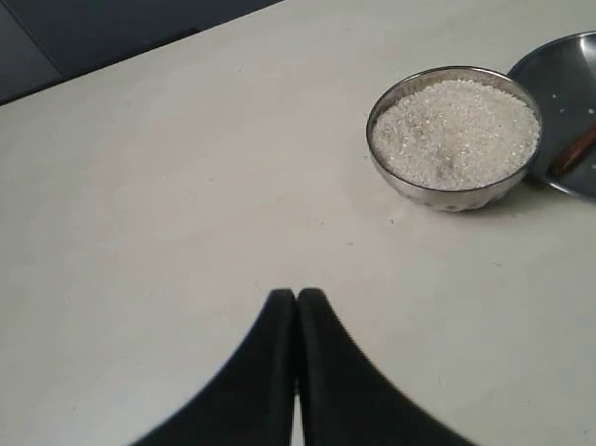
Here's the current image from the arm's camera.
depth at point x=132, y=264 = 48 centimeters.
farther item, point x=264, y=171 vs point x=191, y=315 = Point x=264, y=171.
further back: point x=113, y=219 or point x=563, y=235 = Point x=113, y=219.
viewer distance to point x=364, y=140 = 49 centimeters.
point x=438, y=97 depth (from camera) = 43 centimeters.
